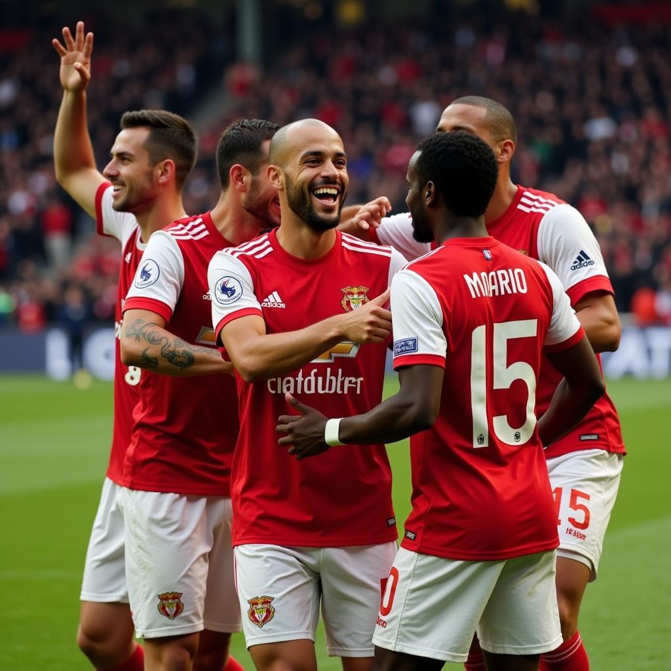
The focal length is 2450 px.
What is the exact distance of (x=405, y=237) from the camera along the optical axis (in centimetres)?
1109

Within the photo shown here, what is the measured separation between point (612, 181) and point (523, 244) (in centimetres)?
4196

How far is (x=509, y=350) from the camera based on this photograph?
8.02 metres

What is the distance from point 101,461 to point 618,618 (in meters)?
13.5

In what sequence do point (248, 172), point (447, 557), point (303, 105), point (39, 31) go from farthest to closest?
1. point (39, 31)
2. point (303, 105)
3. point (248, 172)
4. point (447, 557)

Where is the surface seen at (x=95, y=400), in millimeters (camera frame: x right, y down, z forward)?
(-3945, 1074, 40406)

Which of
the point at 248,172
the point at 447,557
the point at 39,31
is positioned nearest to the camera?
the point at 447,557

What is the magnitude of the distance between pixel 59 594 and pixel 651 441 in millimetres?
14016

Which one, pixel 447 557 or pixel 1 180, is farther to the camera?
pixel 1 180

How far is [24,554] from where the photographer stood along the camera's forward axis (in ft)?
62.5

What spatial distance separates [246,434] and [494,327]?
1.28 meters

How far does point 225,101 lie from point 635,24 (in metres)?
12.8

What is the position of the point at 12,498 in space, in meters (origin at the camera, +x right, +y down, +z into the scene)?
(-3.13, 1.58, 23.81)

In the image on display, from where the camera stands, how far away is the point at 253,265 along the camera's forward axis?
8.95 metres

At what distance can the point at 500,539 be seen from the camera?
7930 mm

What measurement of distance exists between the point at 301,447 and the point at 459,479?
566 mm

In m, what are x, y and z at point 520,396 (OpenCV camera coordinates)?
(0.61, 0.20, 8.09)

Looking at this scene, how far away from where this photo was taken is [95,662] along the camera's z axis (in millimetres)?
10875

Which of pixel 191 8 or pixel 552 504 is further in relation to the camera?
pixel 191 8

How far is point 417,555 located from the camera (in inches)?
316

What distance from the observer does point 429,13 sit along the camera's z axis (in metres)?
72.0

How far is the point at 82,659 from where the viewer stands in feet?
45.0
